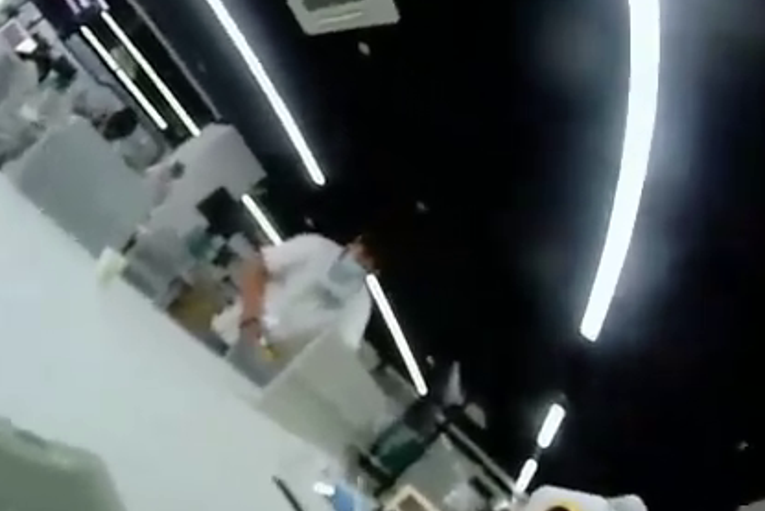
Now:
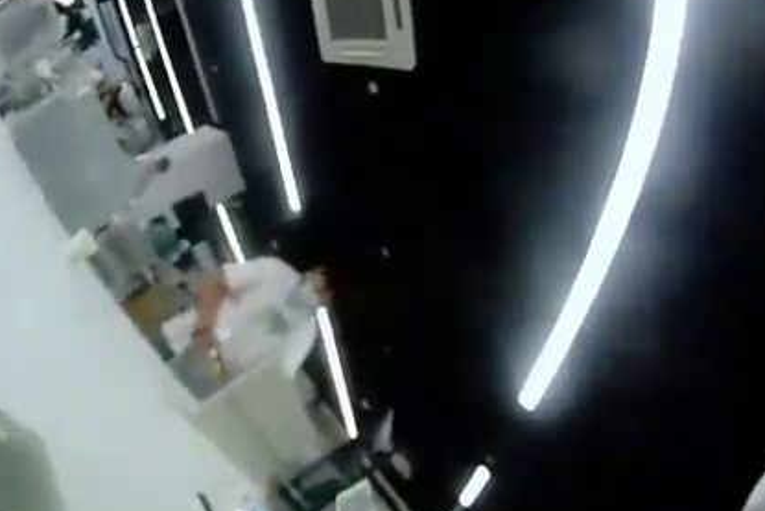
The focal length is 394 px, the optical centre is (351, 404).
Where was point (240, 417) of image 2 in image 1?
[308, 395]
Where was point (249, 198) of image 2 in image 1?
[272, 182]
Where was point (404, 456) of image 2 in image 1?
[477, 405]
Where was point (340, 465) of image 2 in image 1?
[414, 425]
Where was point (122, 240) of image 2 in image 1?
[153, 250]
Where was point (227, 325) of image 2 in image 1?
[275, 310]
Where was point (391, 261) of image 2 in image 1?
[429, 213]
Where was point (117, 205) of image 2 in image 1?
[138, 219]
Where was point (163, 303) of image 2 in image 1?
[208, 300]
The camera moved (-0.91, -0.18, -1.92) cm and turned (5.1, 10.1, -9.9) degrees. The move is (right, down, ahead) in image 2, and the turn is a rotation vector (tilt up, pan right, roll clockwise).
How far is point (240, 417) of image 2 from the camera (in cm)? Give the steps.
Same point in image 1: (308, 395)
Lens distortion: small
Corrected for the turn = (308, 395) rotated by (-5.1, -10.1, 9.9) degrees = (235, 417)
Disparity in x = 235 − 240 = -5 px, too small to triangulate
Depth ≈ 136.1 cm
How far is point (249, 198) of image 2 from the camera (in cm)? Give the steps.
Same point in image 1: (272, 182)
Lens distortion: too large to triangulate
Depth ≈ 503.7 cm
